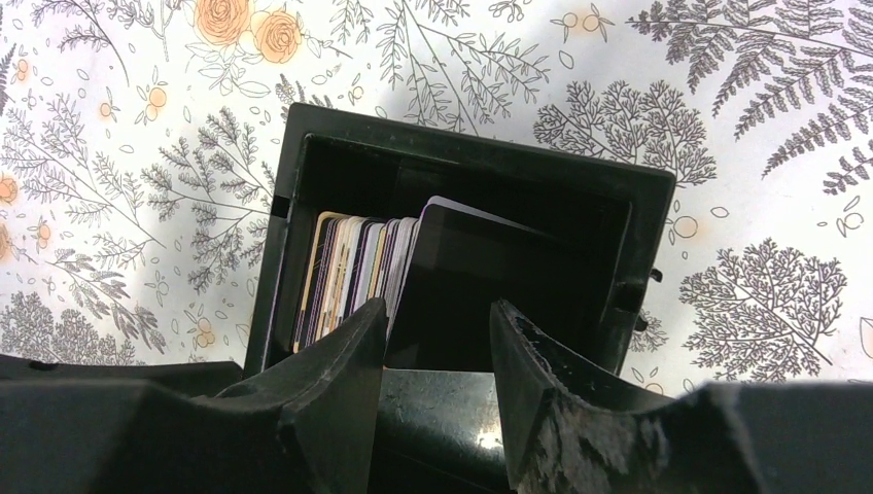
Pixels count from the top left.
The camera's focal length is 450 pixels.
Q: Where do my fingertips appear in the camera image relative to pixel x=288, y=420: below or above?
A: Above.
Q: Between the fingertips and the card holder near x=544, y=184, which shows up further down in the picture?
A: The fingertips.
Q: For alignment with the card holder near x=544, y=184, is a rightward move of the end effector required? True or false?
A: True.
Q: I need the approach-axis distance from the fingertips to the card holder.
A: 0.6 inches.
